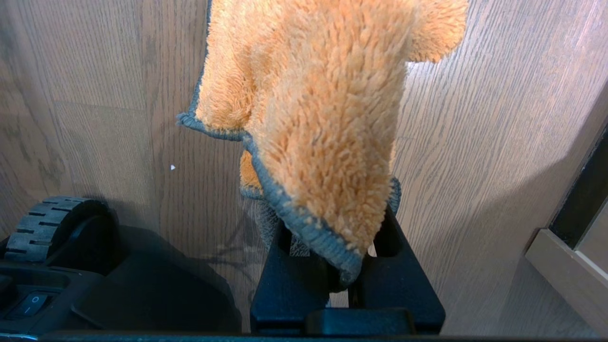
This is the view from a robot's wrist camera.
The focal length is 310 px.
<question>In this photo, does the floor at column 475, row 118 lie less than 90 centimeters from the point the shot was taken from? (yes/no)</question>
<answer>Yes</answer>
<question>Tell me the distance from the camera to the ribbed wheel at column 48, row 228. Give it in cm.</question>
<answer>38.0 centimeters</answer>
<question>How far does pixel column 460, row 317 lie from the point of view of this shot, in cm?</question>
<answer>55.4 centimeters</answer>
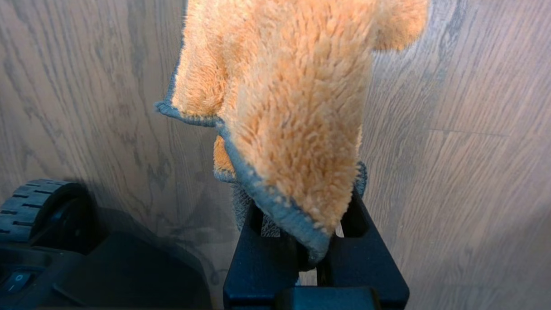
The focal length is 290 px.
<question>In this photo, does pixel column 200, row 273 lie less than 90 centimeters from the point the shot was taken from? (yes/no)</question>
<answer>Yes</answer>
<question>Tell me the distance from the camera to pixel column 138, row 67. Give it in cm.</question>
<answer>39.7 centimeters</answer>
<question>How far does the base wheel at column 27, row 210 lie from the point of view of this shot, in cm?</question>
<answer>38.1 centimeters</answer>
